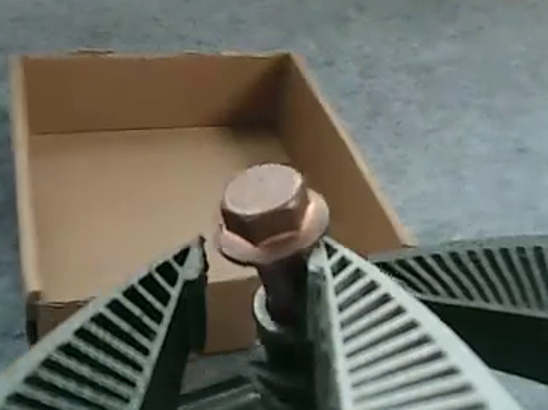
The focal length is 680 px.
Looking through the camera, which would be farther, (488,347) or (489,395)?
(488,347)

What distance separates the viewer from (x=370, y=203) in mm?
308

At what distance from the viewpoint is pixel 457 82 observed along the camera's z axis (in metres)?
0.499

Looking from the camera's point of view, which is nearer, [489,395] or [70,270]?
[489,395]

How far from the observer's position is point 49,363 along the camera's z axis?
0.314 feet

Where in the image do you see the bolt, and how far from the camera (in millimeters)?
[273, 214], 118 millimeters

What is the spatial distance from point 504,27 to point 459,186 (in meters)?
0.245

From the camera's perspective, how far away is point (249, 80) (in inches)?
15.29

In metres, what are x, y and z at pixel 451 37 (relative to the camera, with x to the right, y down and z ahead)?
(0.145, -0.137, 0.556)

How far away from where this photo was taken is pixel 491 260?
0.151 m

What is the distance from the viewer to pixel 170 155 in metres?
0.376

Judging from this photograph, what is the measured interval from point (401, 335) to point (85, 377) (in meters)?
0.044

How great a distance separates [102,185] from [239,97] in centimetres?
9.8

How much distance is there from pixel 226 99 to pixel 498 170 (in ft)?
0.574

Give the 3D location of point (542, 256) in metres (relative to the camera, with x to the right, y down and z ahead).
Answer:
(0.056, 0.010, 0.146)

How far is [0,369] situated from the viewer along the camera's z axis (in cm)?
26.7

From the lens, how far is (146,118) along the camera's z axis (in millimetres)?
383

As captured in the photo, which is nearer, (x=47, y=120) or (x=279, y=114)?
(x=47, y=120)
